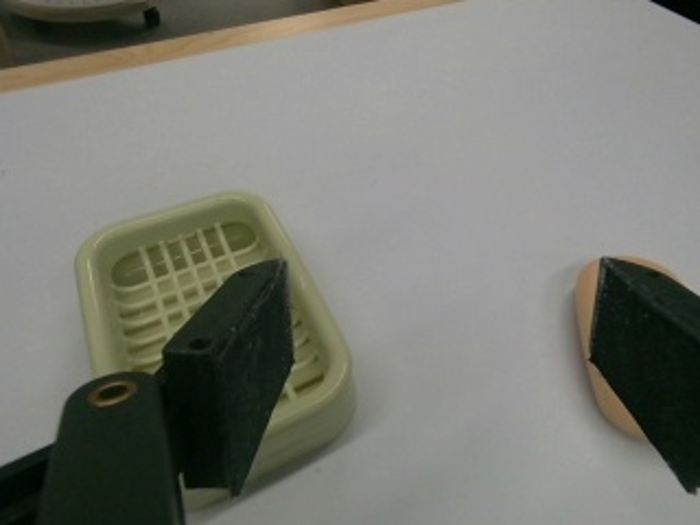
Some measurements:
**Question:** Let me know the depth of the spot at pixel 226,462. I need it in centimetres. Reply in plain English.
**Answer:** From the lens, the spot at pixel 226,462 is about 7.2 cm away.

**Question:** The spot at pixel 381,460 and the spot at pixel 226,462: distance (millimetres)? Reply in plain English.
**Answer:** A straight line from the spot at pixel 381,460 to the spot at pixel 226,462 would be 124 mm long.

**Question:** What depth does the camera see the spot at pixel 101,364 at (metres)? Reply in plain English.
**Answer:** The spot at pixel 101,364 lies at roughly 0.176 m from the camera.

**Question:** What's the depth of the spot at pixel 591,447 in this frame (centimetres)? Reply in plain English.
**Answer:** The camera is separated from the spot at pixel 591,447 by 18.3 cm.

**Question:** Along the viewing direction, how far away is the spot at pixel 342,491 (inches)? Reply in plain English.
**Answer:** The range from the camera to the spot at pixel 342,491 is 6.9 in.

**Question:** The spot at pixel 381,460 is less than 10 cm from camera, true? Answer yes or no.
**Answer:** no

